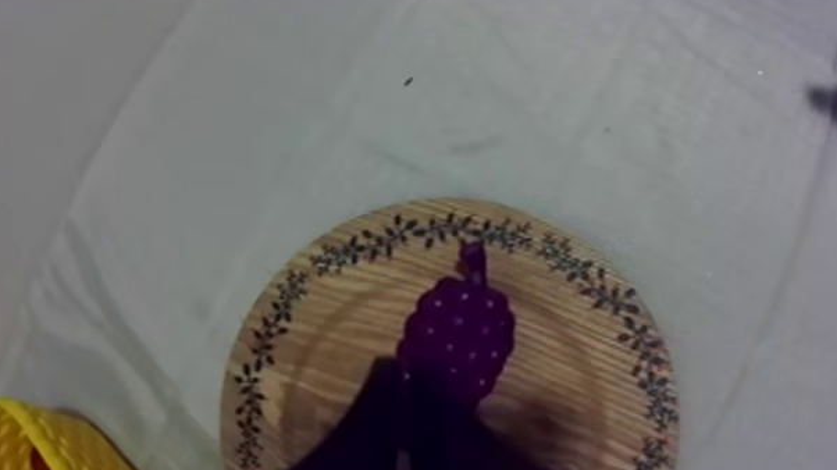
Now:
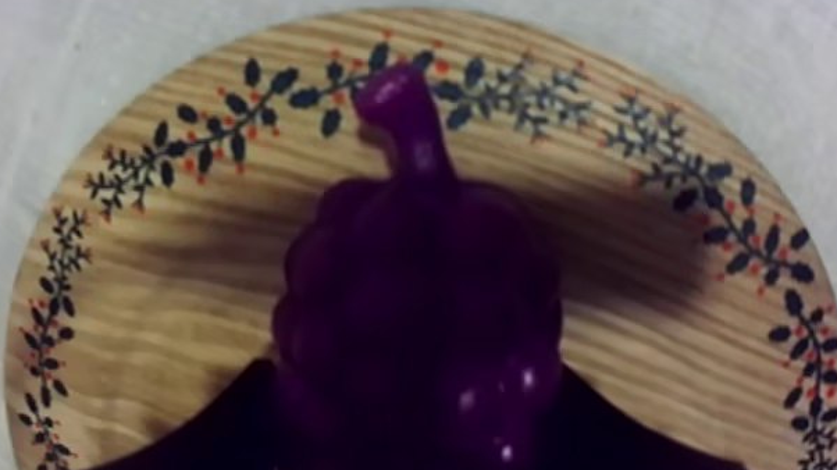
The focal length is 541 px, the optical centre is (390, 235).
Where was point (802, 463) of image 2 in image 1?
[649, 408]
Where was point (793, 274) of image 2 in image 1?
[627, 309]
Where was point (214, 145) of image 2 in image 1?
[378, 248]
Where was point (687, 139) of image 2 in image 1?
[573, 252]
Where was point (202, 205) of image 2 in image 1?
[369, 273]
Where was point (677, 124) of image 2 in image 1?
[568, 246]
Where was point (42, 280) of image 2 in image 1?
[273, 303]
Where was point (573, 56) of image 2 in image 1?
[526, 219]
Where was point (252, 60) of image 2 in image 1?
[398, 215]
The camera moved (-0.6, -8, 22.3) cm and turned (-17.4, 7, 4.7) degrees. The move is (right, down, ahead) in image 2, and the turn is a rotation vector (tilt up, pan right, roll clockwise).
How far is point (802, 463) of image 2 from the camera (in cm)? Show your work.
Same point in image 1: (649, 408)
Lens distortion: too large to triangulate
Depth by eye ≈ 13.4 cm
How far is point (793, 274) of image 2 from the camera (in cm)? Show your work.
Same point in image 1: (627, 309)
Lens distortion: too large to triangulate
Depth by eye ≈ 13.3 cm
